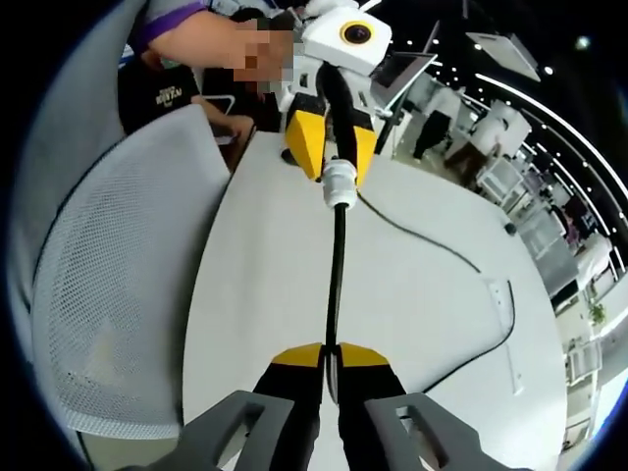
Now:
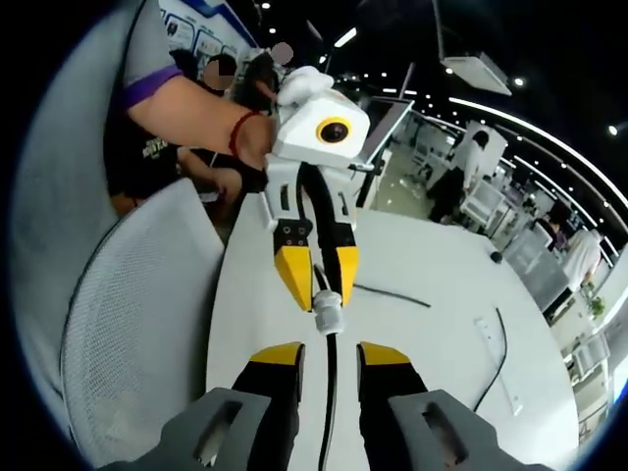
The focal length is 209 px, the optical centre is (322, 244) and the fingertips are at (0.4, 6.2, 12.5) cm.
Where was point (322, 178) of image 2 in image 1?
[342, 77]
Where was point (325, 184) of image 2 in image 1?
[345, 82]
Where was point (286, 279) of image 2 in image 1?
[295, 148]
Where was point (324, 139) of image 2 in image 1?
[347, 39]
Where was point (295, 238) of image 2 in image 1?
[311, 108]
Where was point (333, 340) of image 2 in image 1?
[342, 215]
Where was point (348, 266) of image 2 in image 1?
[365, 144]
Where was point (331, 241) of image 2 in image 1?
[347, 124]
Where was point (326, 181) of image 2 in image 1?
[346, 80]
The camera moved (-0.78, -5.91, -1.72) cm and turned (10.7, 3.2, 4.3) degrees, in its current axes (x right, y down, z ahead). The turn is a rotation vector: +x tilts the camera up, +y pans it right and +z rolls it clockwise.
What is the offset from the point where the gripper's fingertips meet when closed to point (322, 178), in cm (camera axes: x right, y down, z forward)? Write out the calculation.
In image 1: (342, 77)
Lens distortion: too large to triangulate
Depth by eye ≈ 18.6 cm
Right of the camera ≈ 0.0 cm
Down from the camera ≈ -6.1 cm
Offset = (right, down, depth) - fingertips = (0.0, -6.1, 18.6) - (0.4, 6.2, 12.5) = (-0.4, -12.3, 6.1) cm
Is that point where the fingertips would close? no
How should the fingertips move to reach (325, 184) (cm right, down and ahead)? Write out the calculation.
In image 1: (345, 82)
Lens distortion: too large to triangulate
Depth by eye ≈ 18.4 cm
Right of the camera = (x - centre x) · depth / focal length = (325 - 322) · 18.4 / 209 = 0.3 cm
Down from the camera = (y - centre y) · depth / focal length = (184 - 244) · 18.4 / 209 = -5.3 cm
Offset = (right, down, depth) - fingertips = (0.3, -5.3, 18.4) - (0.4, 6.2, 12.5) = (-0.1, -11.5, 5.9) cm
Is that point where the fingertips would close? no
